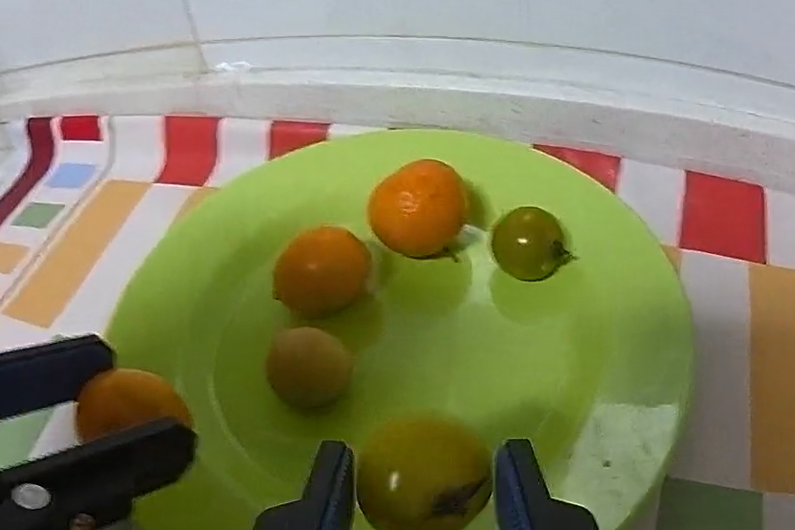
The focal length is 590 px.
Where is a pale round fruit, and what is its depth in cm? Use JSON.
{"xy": [307, 361], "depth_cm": 19.0}
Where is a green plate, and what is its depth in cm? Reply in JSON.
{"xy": [577, 361], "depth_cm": 19.9}
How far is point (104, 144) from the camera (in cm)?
32.4
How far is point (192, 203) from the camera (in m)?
0.291
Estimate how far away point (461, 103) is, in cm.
26.6
